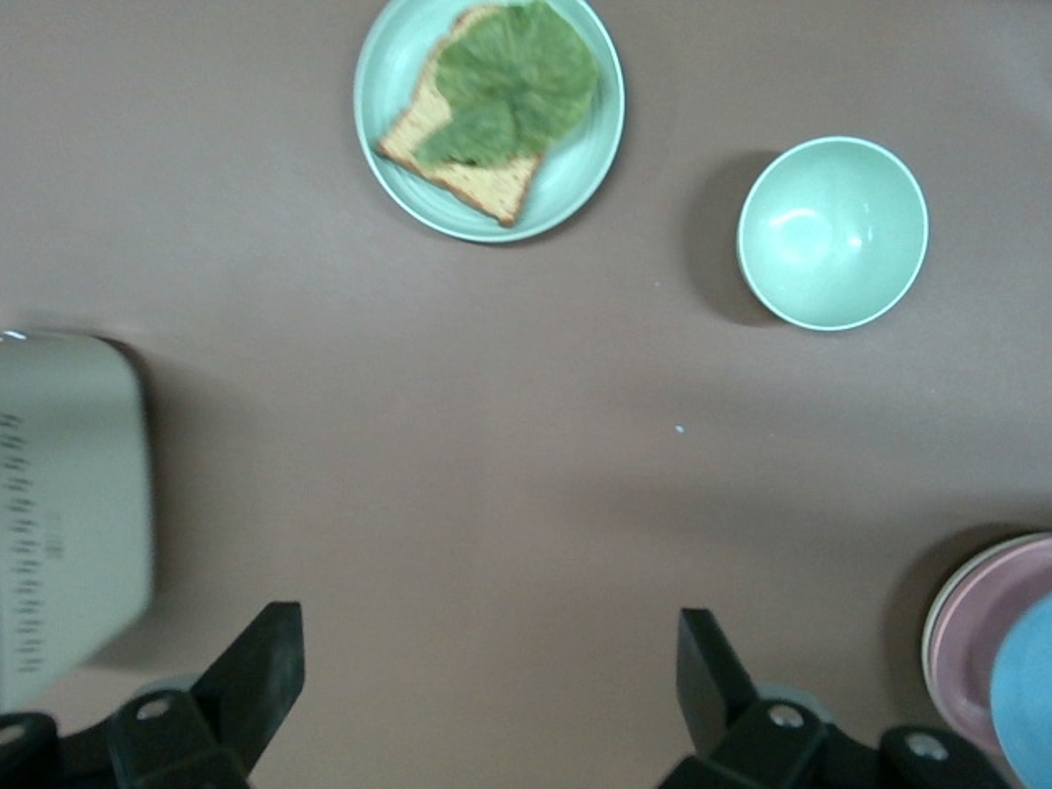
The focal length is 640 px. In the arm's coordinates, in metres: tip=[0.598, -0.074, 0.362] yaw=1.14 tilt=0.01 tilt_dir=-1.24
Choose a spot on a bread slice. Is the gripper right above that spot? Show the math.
Bread slice: at (495, 189)
Where the gripper would land: (523, 435)
Gap right in the image ≈ -0.015 m
Gap up in the image ≈ 0.190 m
Image right, in the arm's axes = (cos(yaw), sin(yaw)) = (cos(1.14), sin(1.14)) = (0.418, 0.909)
Image up, in the arm's axes = (-sin(yaw), cos(yaw)) = (-0.909, 0.418)
Move = gap right · image right + gap up · image up = -0.015 · (0.418, 0.909) + 0.190 · (-0.909, 0.418) = (-0.179, 0.066) m
Target = tip + move = (0.598, -0.074) + (-0.179, 0.066) = (0.419, -0.008) m
Length of the move = √((-0.179)² + 0.066²) = 0.191 m
Lined up (within 0.02 m)? 0.191 ≥ 0.02, so no
